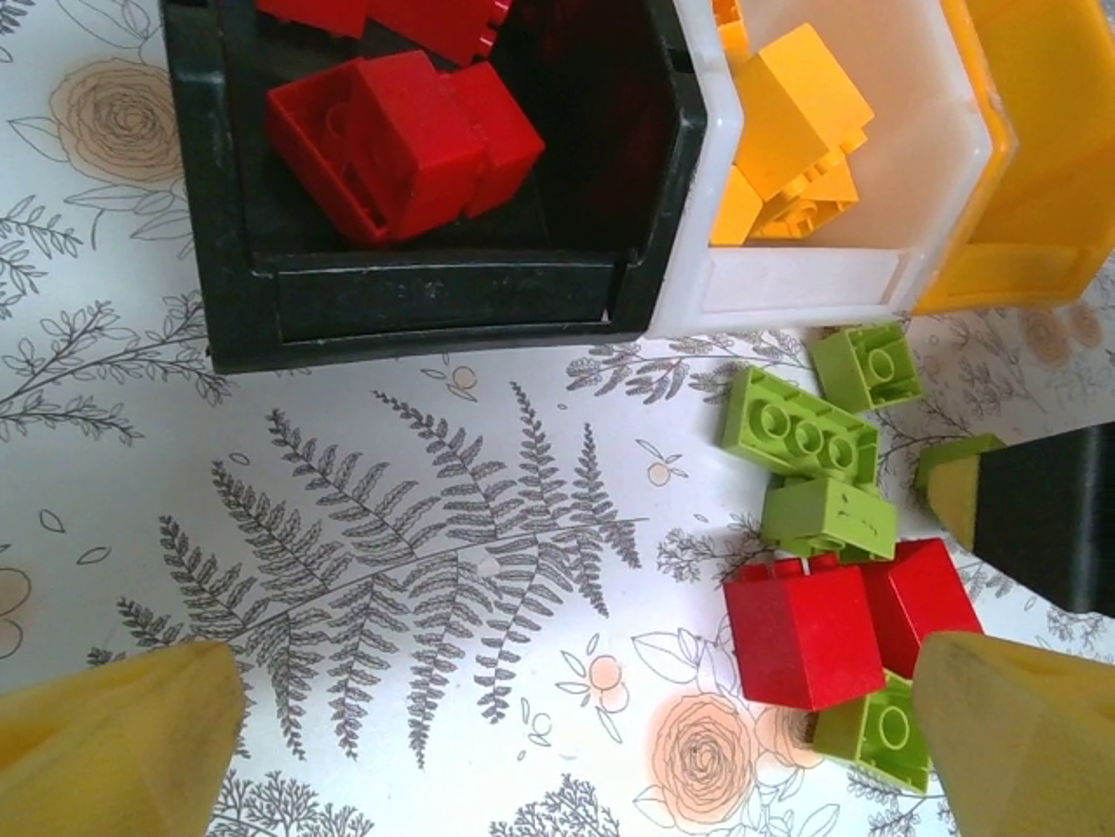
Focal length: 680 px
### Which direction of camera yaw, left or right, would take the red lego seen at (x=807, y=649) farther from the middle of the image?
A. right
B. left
B

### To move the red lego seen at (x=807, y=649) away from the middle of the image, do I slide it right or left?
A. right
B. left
A

